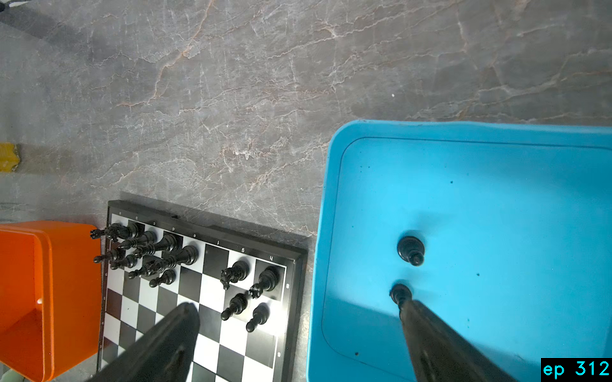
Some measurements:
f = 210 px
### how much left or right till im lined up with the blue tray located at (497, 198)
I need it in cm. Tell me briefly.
About 14.5 cm to the right.

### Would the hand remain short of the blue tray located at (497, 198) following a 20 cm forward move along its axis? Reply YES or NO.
NO

